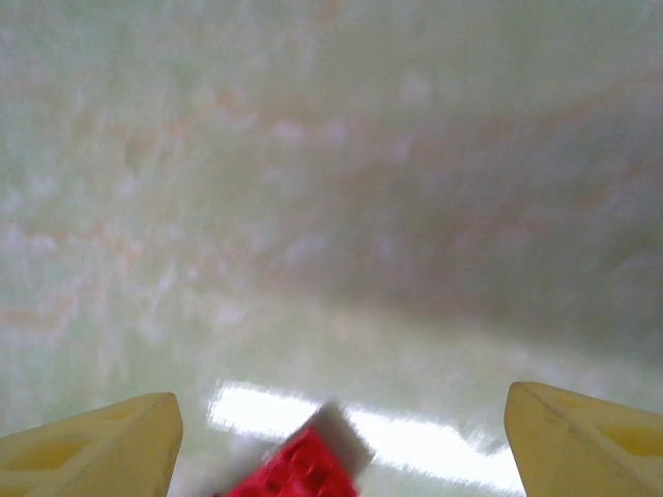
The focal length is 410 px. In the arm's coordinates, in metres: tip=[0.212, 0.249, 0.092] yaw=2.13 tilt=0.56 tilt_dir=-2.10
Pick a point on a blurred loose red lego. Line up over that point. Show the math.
Blurred loose red lego: pixel (306, 471)
Where the gripper would land: (394, 345)
Error right in the picture ≈ -0.035 m
Error up in the picture ≈ -0.048 m
Picture right, in the arm's axes = (cos(yaw), sin(yaw)) = (cos(2.13), sin(2.13)) = (-0.531, 0.848)
Picture up, in the arm's axes = (-sin(yaw), cos(yaw)) = (-0.848, -0.531)
Move = error right × picture right + error up × picture up = -0.035 × (-0.531, 0.848) + (-0.048) × (-0.848, -0.531) = (0.059, -0.004) m
Target = tip + move = (0.212, 0.249) + (0.059, -0.004) = (0.271, 0.245) m
Distance to move = √(0.059² + (-0.004)²) = 0.059 m
Lined up before the move (within 0.02 m)? 0.059 ≥ 0.02, so no
